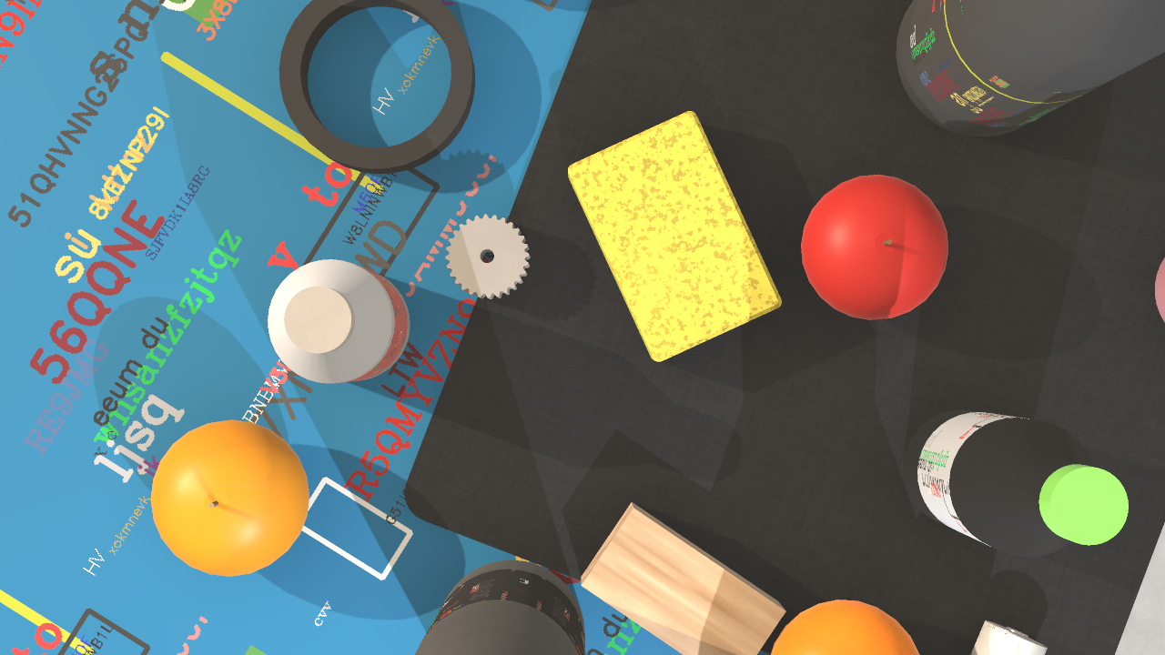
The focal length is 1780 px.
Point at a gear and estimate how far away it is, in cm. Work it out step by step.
Position in the image: (481, 243)
Opposite edges: (466, 224), (509, 289)
Size in the image = sqrt((509 - 466)^2 + (289 - 224)^2) = 78 px
Actual size: about 3.9 cm
Depth = focal length * actual size / size in the image = 1780 * 3.9 / 78 = 89.0 cm
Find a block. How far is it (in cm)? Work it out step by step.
Position in the image: (679, 589)
Opposite edges: (605, 542), (761, 648)
Size in the image = sqrt((761 - 605)^2 + (648 - 542)^2) = 189 px
Actual size: about 9.3 cm
Depth = focal length * actual size / size in the image = 1780 * 9.3 / 189 = 87.6 cm
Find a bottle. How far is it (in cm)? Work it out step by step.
Position in the image: (338, 322)
Opposite edges: (332, 259), (344, 382)
Size in the image = sqrt((344 - 332)^2 + (382 - 259)^2) = 124 px
Actual size: about 5.7 cm
Depth = focal length * actual size / size in the image = 1780 * 5.7 / 124 = 81.8 cm
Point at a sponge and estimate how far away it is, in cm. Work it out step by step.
Position in the image: (673, 236)
Opposite edges: (629, 138), (718, 334)
Size in the image = sqrt((718 - 629)^2 + (334 - 138)^2) = 215 px
Actual size: about 10.6 cm
Depth = focal length * actual size / size in the image = 1780 * 10.6 / 215 = 87.8 cm
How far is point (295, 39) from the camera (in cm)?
89.7
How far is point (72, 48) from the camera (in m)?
0.92
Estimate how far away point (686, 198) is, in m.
0.88
